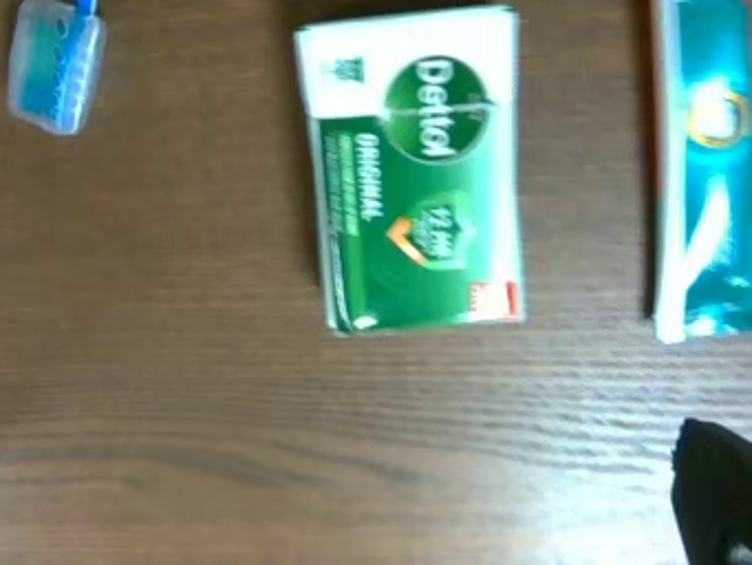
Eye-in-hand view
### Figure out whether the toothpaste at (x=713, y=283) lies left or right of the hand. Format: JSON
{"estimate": "right"}

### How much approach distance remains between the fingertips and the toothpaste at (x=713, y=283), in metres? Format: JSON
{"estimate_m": 0.108}

